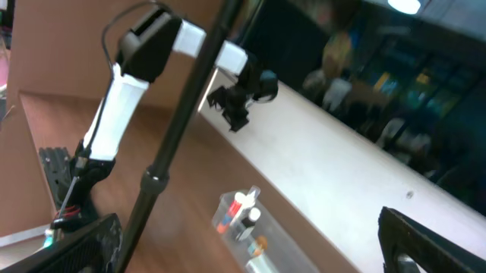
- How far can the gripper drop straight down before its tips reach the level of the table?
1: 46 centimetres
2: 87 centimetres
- 1: 46 centimetres
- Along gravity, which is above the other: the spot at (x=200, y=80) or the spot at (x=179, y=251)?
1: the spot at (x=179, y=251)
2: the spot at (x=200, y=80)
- 2: the spot at (x=200, y=80)
